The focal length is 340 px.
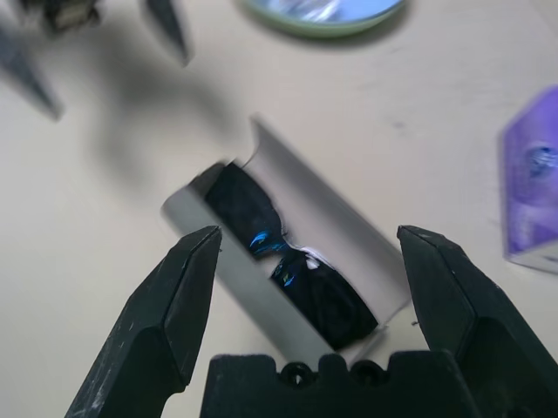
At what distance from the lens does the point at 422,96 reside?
31.1 centimetres

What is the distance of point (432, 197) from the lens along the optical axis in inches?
10.45

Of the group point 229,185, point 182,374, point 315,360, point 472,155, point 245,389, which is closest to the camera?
point 245,389

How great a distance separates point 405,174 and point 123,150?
0.220m

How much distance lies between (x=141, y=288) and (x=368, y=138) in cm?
23.9

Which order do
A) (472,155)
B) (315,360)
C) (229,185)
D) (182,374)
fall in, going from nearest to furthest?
(182,374) < (315,360) < (229,185) < (472,155)

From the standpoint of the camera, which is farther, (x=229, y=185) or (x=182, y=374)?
(x=229, y=185)

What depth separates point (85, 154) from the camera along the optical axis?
0.834 feet

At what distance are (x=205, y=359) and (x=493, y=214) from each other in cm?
23.4

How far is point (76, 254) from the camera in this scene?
221 mm

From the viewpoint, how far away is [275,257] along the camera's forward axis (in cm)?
21.2

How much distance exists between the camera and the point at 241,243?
0.711 feet

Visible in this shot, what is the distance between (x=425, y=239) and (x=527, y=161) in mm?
197

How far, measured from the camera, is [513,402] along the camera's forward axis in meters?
0.069

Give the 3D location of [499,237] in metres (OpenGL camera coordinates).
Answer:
(0.168, -0.023, -0.256)

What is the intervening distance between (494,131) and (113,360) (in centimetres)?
33.8

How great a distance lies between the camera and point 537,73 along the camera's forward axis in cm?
33.7

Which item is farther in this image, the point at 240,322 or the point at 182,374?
the point at 240,322

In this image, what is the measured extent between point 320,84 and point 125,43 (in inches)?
7.05

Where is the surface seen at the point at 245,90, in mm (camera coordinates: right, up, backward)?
(-25, 101, -296)

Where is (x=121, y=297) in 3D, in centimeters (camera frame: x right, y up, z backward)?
(-9.5, -5.6, -21.2)

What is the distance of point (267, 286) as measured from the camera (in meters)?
0.201

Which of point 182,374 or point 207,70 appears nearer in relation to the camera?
point 182,374
